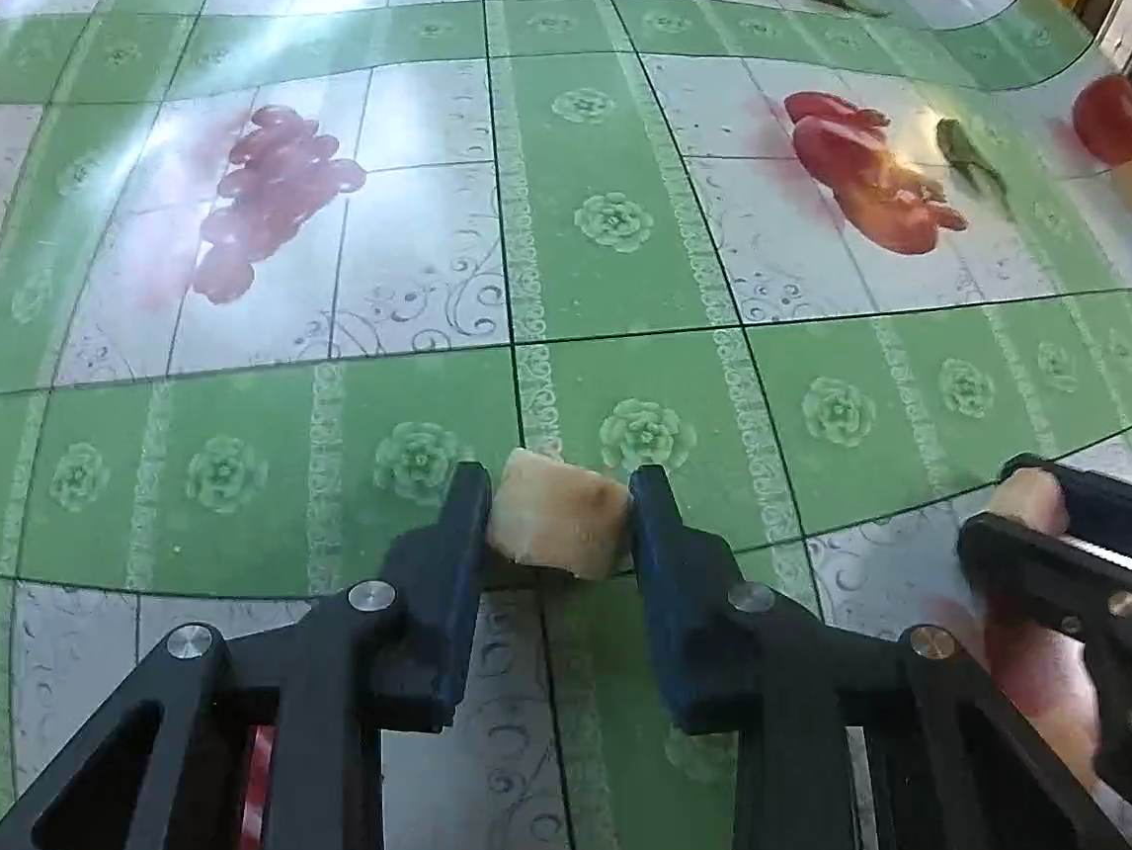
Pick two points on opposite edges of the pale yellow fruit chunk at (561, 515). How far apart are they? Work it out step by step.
Real span ≈ 1.9 cm
Edges: (549, 568), (574, 464)
Span in the image = √((574 - 549)² + (568 - 464)²) = 107 px
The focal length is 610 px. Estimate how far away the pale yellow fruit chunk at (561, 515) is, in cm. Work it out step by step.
Distance from the camera = focal length · real span / span in the image = 610 · 1.9 / 107 = 10.8 cm
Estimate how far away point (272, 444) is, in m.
0.134
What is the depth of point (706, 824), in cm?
9.3
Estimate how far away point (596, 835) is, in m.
0.092
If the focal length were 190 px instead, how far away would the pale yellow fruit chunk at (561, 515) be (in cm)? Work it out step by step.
Distance from the camera = focal length · real span / span in the image = 190 · 1.9 / 107 = 3.4 cm
